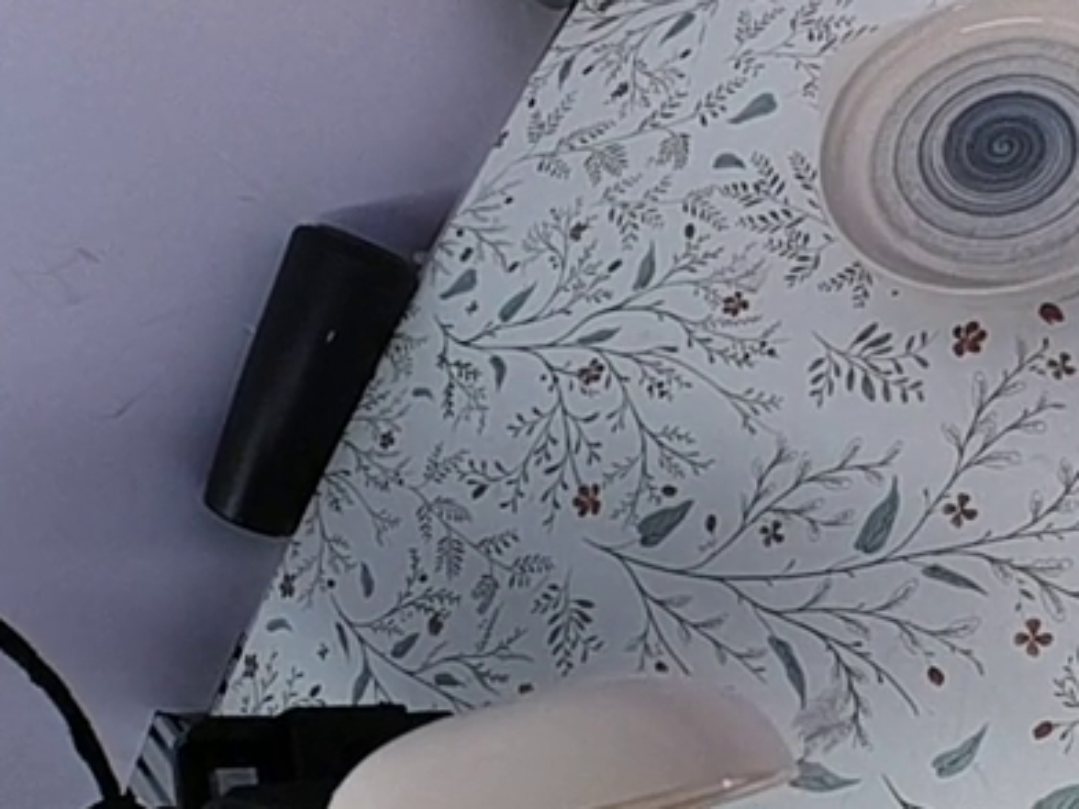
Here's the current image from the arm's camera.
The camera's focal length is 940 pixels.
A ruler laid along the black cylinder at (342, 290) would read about 21.1 centimeters.
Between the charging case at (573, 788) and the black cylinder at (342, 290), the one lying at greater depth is the black cylinder.
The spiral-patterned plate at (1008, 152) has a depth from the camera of 38.8 centimeters.
